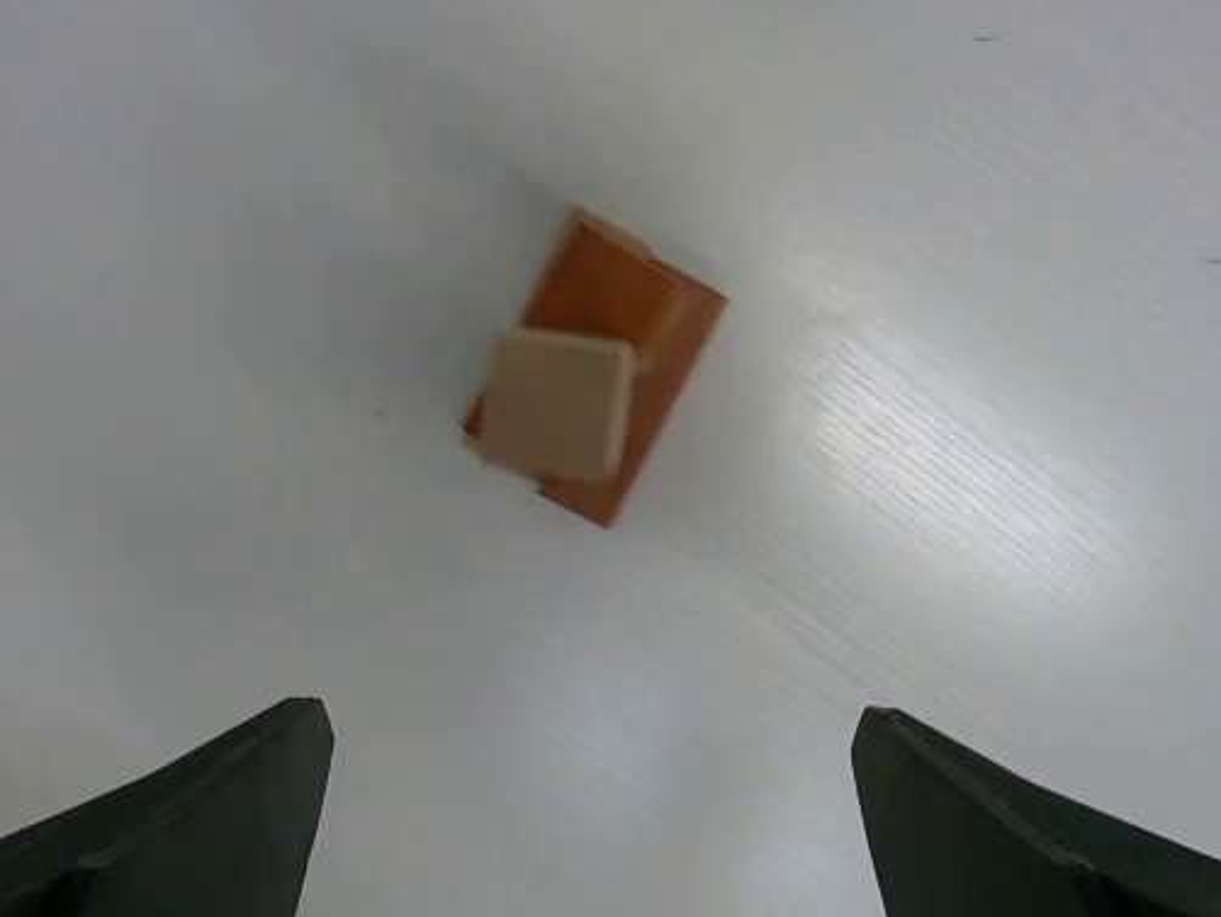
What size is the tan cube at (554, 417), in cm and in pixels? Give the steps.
Actual size ≈ 3.2 cm
Endpoints: (547, 476), (566, 334)
Size in the image = √((566 - 547)² + (476 - 334)²) = 143 px
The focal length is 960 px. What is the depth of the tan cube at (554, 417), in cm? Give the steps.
Depth = focal length · actual size / size in the image = 960 · 3.2 / 143 = 21.5 cm
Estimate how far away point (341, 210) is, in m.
0.333
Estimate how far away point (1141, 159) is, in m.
0.303
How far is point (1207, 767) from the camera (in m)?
0.357
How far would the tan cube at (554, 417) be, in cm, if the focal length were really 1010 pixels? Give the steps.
Depth = focal length · actual size / size in the image = 1010 · 3.2 / 143 = 22.6 cm
